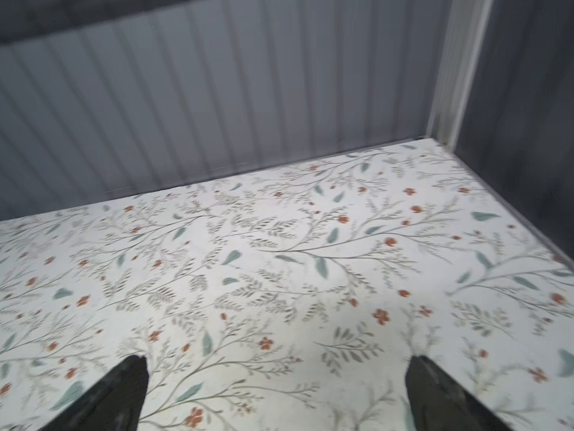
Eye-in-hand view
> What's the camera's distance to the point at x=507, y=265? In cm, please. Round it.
The camera is 32 cm from the point at x=507, y=265.
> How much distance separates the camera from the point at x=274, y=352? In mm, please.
282 mm or so.
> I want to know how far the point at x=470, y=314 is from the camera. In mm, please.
282 mm.
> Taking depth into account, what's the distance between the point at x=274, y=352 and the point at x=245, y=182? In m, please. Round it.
They're about 0.32 m apart.
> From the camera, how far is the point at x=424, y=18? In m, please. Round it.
I'd say 0.44 m.
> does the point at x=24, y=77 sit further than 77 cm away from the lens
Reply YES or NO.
NO.
